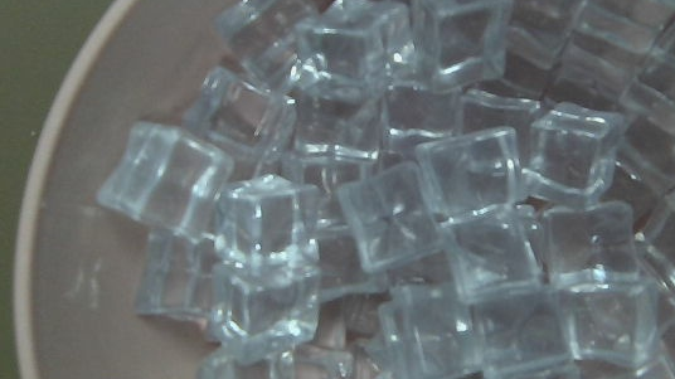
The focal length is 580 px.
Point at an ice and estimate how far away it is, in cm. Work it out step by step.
Pixel: (169, 175)
Endpoints: (120, 159), (214, 197)
Size in the image = sqrt((214 - 120)^2 + (197 - 159)^2) = 101 px
Real size: about 2.6 cm
Distance from the camera = focal length * real size / size in the image = 580 * 2.6 / 101 = 14.9 cm
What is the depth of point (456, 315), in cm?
16.0
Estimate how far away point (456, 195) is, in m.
0.160
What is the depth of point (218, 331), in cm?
16.2
